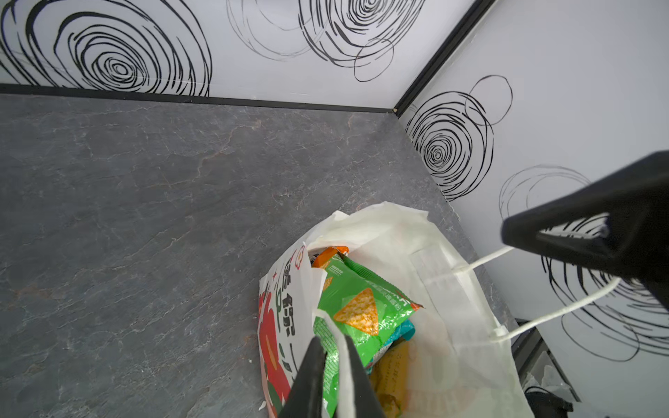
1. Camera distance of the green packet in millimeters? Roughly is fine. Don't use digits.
Two hundred eighteen millimetres.
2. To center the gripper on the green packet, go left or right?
Right.
